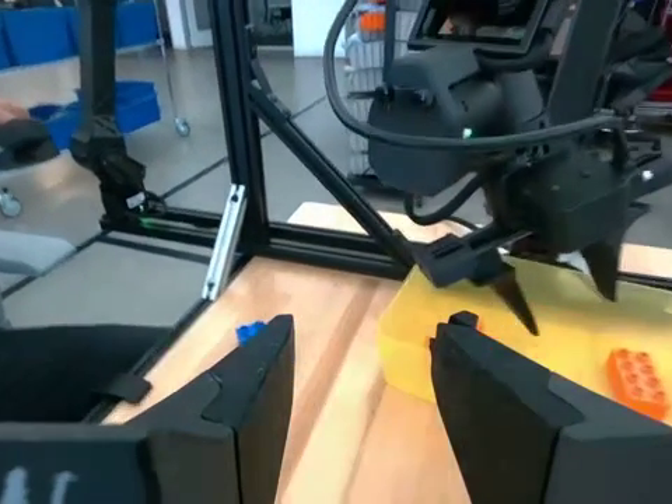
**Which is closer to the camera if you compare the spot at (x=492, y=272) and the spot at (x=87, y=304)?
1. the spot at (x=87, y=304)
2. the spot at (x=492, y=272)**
2

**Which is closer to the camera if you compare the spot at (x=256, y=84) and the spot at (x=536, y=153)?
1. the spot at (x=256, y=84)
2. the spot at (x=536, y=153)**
2

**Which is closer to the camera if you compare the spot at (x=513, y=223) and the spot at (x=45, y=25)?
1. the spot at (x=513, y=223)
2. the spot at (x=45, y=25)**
1

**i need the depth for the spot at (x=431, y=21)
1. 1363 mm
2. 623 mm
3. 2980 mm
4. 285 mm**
4

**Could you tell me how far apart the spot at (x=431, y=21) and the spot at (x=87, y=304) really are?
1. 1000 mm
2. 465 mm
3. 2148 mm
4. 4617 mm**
3

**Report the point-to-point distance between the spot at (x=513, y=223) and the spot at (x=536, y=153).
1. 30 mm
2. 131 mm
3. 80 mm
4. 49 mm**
4

